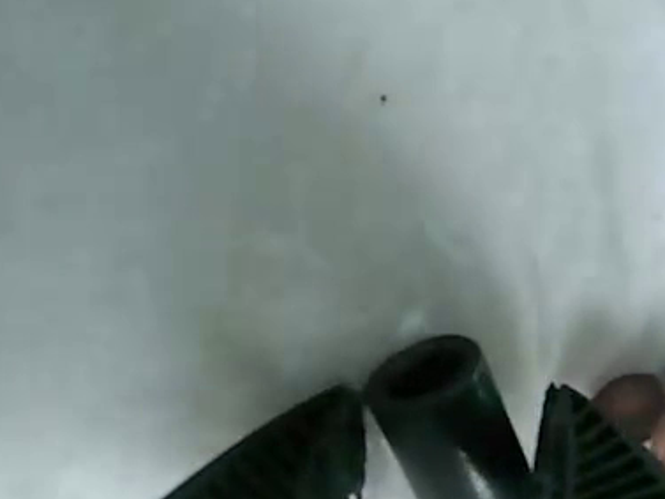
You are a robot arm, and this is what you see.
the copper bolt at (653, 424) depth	13.4 centimeters
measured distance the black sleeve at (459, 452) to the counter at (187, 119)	6.3 centimeters
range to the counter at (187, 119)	10.9 centimeters
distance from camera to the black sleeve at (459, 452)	11.9 centimeters
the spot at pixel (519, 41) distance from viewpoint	11.9 centimeters
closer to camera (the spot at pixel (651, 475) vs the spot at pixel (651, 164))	the spot at pixel (651, 475)
